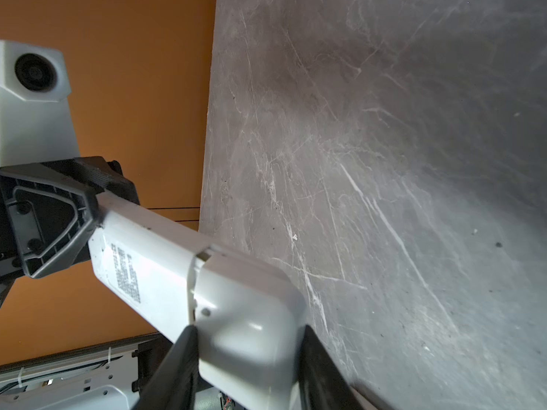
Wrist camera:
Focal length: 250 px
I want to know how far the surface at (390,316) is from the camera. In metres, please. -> Looks like 0.177 m.
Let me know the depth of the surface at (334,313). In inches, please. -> It's roughly 8.7 in from the lens.
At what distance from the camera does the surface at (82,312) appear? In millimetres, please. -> The surface at (82,312) sits about 595 mm away.
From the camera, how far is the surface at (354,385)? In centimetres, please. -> It's about 20.5 cm away.
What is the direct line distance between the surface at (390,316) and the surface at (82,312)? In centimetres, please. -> ~72.5 cm
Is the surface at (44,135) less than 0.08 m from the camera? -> no
